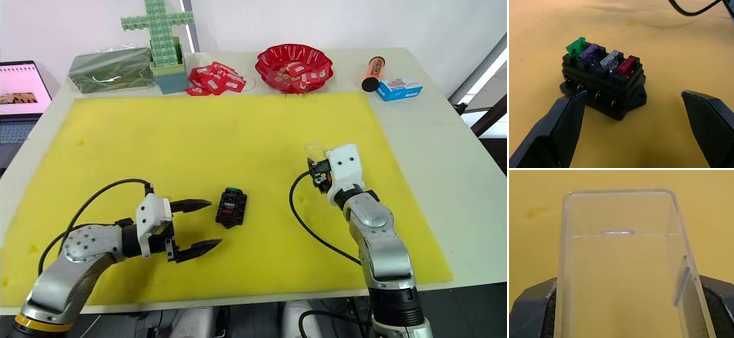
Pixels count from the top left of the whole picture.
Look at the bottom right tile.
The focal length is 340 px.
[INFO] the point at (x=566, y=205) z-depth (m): 0.112
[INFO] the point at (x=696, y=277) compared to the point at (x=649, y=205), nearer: point at (x=696, y=277)
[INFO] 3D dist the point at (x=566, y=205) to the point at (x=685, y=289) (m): 0.048
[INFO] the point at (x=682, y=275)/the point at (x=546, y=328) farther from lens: point at (x=682, y=275)
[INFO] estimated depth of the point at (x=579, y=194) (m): 0.111
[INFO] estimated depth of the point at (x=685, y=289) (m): 0.091
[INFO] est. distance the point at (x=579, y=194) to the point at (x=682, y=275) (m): 0.042
